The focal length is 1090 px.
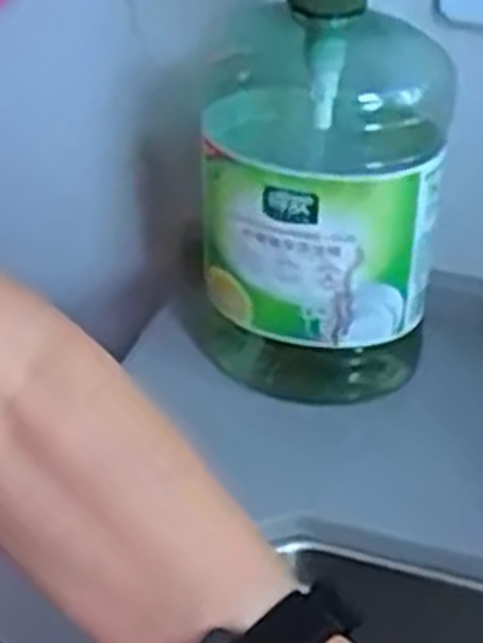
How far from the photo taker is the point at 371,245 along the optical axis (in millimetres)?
521

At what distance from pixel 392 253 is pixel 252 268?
7.1 centimetres

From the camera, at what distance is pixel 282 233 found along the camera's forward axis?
524 mm

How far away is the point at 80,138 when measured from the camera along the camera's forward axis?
2.185 ft

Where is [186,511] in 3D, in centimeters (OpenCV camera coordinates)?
(-1.9, 6.5, 37.0)

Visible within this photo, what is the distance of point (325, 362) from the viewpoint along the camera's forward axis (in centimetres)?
57.8

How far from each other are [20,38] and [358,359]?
0.907 ft

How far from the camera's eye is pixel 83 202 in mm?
682

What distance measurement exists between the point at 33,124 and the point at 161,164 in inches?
3.52

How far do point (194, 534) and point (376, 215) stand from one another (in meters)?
0.206

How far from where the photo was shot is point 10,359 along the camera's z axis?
37.3 cm

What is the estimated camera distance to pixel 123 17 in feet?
2.009

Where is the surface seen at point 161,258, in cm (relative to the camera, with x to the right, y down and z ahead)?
(-4.8, -3.8, 66.9)

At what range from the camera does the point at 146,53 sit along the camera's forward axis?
24.30 inches

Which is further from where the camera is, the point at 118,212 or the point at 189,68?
the point at 118,212

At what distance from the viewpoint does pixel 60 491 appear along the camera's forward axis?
36.8cm

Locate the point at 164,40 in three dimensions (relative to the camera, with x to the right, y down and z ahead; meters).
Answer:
(-0.041, -0.153, 0.603)

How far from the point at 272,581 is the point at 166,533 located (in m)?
0.039

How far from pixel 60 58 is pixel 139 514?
1.194 ft
